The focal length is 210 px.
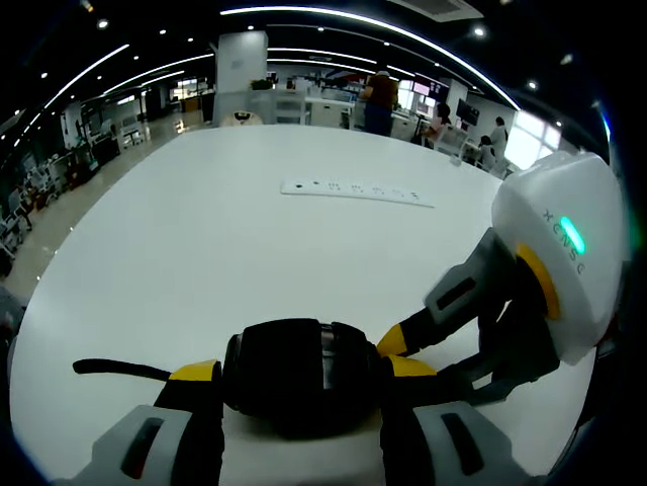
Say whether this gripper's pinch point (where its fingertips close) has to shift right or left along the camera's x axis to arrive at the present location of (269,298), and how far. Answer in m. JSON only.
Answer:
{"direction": "left", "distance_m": 0.040}

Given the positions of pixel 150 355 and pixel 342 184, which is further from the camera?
pixel 342 184

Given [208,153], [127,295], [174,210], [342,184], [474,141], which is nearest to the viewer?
[127,295]

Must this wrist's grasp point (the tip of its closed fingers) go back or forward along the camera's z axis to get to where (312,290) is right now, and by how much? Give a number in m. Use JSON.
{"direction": "forward", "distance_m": 0.087}

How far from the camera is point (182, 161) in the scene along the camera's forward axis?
42.4 cm

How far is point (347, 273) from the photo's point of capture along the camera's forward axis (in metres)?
0.221

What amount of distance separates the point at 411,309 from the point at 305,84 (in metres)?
5.748

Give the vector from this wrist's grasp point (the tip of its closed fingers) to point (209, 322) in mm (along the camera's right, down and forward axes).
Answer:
(-90, -1, 51)

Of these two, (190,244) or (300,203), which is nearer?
(190,244)

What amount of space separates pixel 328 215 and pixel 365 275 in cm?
11.1

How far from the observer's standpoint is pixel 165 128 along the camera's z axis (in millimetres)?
3441

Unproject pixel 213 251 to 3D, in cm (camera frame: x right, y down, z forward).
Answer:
(-10.8, -0.5, 22.6)

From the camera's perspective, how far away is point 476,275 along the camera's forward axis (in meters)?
0.091

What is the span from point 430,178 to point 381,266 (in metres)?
0.408

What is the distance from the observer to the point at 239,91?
1.065m

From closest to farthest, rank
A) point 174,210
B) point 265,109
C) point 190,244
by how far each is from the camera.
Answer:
point 190,244 → point 174,210 → point 265,109

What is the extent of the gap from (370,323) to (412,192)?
32.3 centimetres

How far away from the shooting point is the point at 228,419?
0.113 m

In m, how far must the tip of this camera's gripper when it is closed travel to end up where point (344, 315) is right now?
0.076

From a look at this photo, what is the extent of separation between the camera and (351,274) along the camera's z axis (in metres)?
0.221

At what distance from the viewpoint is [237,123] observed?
44.87 inches

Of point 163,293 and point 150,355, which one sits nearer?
point 150,355

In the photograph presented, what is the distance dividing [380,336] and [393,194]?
285mm

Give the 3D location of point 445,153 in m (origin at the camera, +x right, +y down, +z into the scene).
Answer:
(1.817, -1.374, 2.198)

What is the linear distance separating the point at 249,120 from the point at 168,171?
1037mm

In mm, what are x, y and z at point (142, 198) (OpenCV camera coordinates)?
(-312, -107, 300)

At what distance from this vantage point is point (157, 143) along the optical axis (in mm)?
2881
